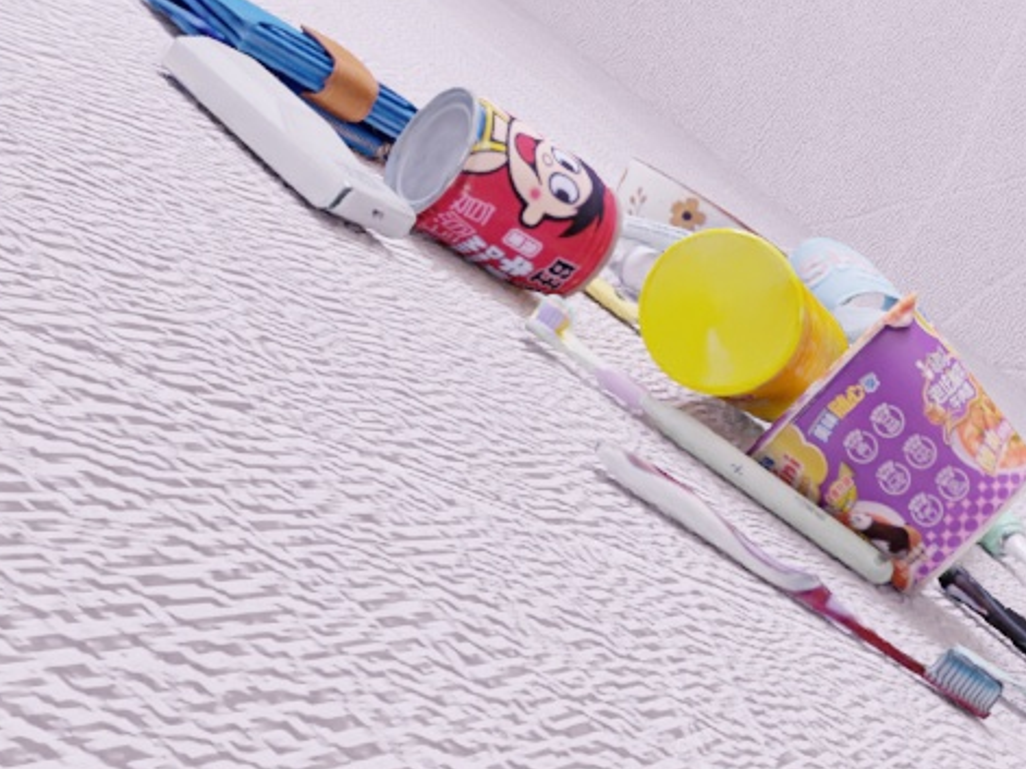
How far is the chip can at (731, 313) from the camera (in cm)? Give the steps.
Edges: (663, 250), (802, 394)
Physical size across the view ≈ 9.4 cm
Size in the image = √((802 − 663)² + (394 − 250)²) = 200 px
Focal length ≈ 2000 px
Distance = focal length × physical size / size in the image = 2000 × 9.4 / 200 = 94.0 cm
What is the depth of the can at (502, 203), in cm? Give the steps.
Edges: (399, 134), (607, 261)
Physical size across the view ≈ 11.1 cm
Size in the image = √((607 − 399)² + (261 − 134)²) = 244 px
Distance = focal length × physical size / size in the image = 2000 × 11.1 / 244 = 91.0 cm
